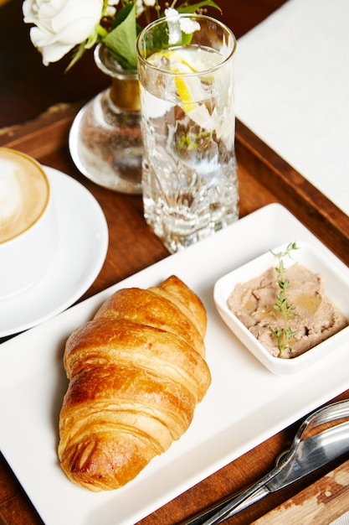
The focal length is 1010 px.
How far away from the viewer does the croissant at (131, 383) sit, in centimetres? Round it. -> I'd say 53 centimetres.
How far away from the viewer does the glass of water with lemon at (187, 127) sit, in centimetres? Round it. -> I'd say 59 centimetres.
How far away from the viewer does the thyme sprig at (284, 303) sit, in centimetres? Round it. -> I'd say 58 centimetres.
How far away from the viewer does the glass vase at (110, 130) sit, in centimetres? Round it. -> I'd say 68 centimetres.
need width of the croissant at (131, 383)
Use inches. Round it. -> The croissant at (131, 383): about 3 inches.
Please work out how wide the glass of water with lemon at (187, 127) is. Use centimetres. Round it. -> Just about 5 centimetres.
